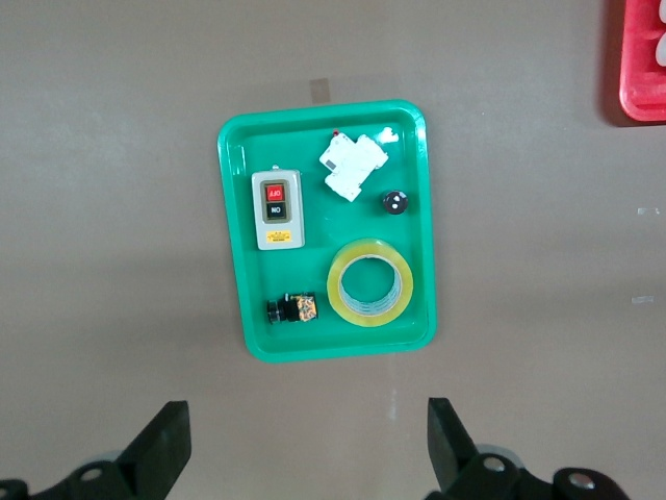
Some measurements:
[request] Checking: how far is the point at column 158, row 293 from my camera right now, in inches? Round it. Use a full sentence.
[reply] The camera sees the point at column 158, row 293 at a depth of 23 in.
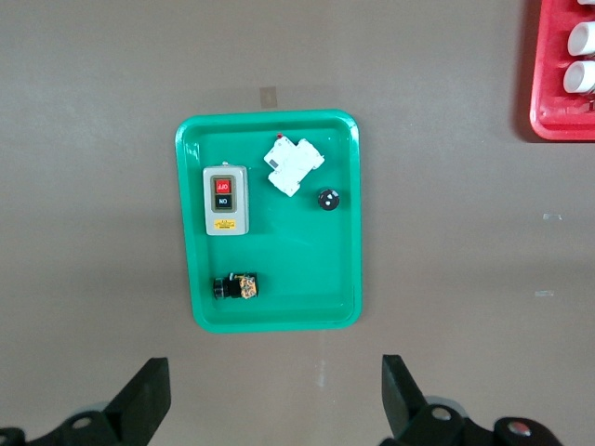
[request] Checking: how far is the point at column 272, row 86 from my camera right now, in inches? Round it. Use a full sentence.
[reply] The camera sees the point at column 272, row 86 at a depth of 21 in.
